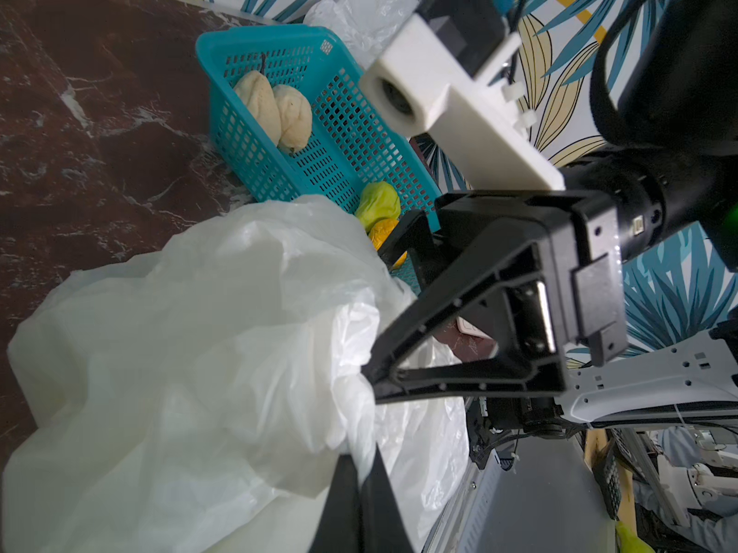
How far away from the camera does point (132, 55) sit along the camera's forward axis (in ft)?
1.133

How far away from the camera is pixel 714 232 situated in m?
0.168

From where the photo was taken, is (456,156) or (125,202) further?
(125,202)

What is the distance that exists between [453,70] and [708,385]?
42.8 centimetres

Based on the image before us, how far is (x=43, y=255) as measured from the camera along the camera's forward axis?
24.0 centimetres

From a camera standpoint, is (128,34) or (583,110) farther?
(583,110)

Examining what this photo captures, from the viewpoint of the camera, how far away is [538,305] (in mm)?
115

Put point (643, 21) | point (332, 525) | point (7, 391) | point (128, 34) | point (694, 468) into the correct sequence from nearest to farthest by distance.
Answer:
1. point (332, 525)
2. point (7, 391)
3. point (128, 34)
4. point (643, 21)
5. point (694, 468)

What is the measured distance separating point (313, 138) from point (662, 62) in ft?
1.475

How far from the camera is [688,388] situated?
346 mm

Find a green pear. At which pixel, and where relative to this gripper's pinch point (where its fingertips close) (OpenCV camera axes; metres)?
(379, 205), offset (0.019, -0.152, 0.384)

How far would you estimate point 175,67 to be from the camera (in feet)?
1.238

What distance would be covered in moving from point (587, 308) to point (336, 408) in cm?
9.7

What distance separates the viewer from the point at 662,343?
26.47 inches

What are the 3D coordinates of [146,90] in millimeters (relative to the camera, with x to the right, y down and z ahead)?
(-254, -199, 343)

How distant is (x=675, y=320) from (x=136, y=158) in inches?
37.08

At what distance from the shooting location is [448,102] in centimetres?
12.0

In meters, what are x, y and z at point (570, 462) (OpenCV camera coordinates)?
(0.469, 0.407, 0.740)
